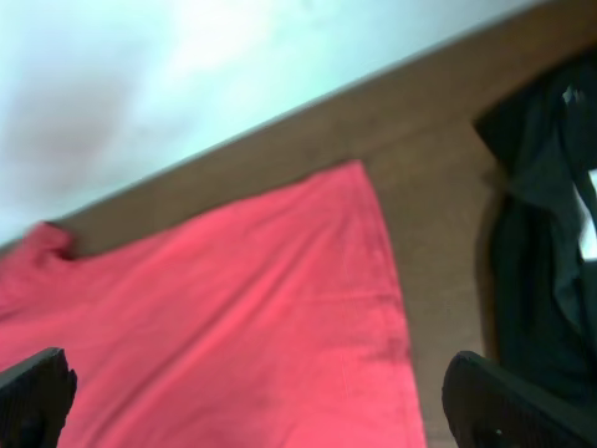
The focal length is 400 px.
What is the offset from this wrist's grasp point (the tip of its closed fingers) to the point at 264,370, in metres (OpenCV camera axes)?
(-0.030, 0.134, 0.369)

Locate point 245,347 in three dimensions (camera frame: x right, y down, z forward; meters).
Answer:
(-0.063, 0.146, 0.474)

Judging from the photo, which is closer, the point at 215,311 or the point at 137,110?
the point at 137,110

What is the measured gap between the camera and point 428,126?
0.50m

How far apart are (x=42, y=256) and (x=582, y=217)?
65.6 cm

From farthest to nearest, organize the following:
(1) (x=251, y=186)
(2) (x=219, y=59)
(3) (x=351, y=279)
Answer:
(1) (x=251, y=186) → (3) (x=351, y=279) → (2) (x=219, y=59)

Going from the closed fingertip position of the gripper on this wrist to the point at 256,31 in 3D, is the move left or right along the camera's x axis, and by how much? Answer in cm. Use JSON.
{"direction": "left", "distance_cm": 3.3}

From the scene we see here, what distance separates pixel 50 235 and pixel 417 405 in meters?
0.54

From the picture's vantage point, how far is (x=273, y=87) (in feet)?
1.61

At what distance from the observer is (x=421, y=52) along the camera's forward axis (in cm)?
52.2

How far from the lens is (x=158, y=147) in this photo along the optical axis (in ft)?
1.70

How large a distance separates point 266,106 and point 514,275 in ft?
1.11

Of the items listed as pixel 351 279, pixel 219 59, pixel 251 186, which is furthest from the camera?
pixel 251 186

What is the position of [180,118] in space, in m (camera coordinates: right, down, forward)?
(-0.145, -0.129, 0.484)

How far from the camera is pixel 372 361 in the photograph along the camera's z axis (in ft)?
1.45

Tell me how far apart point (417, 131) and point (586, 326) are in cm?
26.0

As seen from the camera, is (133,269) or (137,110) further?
(133,269)

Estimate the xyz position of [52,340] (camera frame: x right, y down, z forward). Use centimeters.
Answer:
(-34.1, 16.2, 52.7)

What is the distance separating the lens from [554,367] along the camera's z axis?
0.40 m

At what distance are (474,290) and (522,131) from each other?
18.0cm

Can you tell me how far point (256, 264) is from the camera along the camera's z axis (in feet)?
1.63

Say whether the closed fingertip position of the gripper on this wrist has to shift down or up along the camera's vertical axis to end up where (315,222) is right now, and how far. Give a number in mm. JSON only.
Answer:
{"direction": "up", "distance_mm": 37}

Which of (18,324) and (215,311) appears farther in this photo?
(18,324)

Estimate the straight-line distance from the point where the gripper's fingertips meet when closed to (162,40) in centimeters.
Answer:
37.3

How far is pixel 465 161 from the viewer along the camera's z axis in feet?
1.57

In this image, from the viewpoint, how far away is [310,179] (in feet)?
1.68

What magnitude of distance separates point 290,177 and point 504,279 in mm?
262
